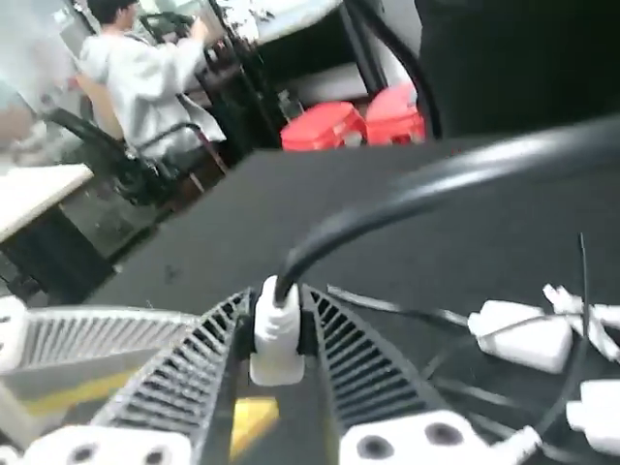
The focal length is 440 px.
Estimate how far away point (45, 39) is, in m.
2.701
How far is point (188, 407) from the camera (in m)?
0.083
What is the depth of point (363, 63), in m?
1.911
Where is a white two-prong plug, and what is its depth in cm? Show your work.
Pixel: (275, 333)
Edges: (254, 330), (299, 330)
Size in the image = 299 - 254 = 45 px
Real size ≈ 1.2 cm
Depth = focal length × real size / size in the image = 440 × 1.2 / 45 = 11.7 cm
